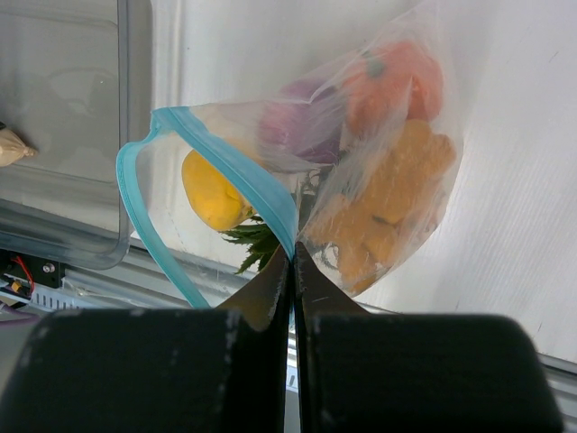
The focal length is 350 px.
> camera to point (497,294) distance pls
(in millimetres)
389 millimetres.
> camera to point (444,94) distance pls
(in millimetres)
332 millimetres.
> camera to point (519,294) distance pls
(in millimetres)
384 millimetres.
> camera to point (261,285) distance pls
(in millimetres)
101 millimetres.
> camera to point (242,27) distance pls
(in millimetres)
373 millimetres.
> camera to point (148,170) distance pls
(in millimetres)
437 millimetres.
